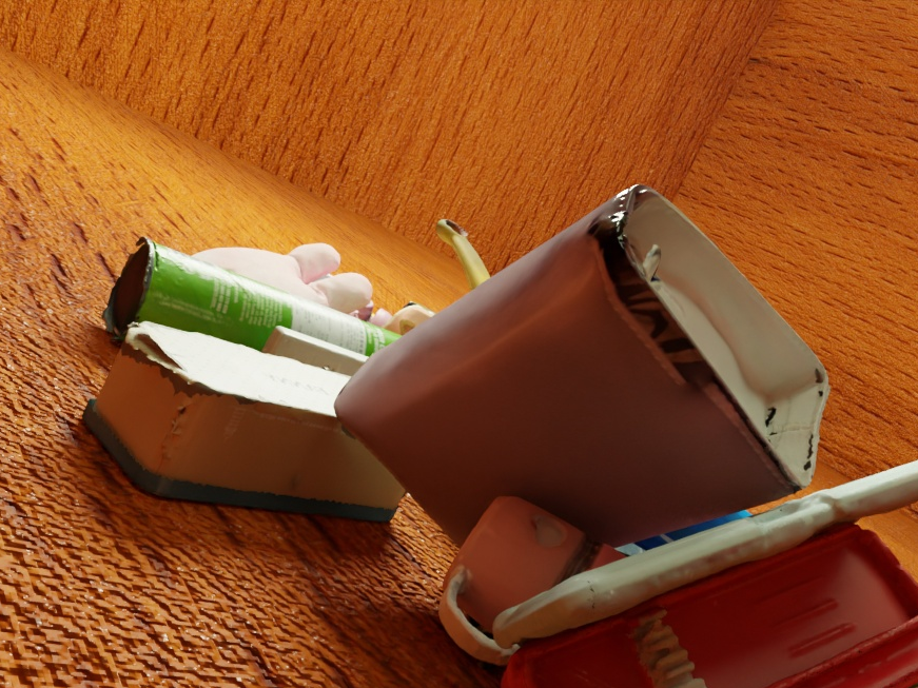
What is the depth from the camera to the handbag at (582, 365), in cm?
47.1
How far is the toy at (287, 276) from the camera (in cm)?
78.6
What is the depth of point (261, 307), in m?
0.653
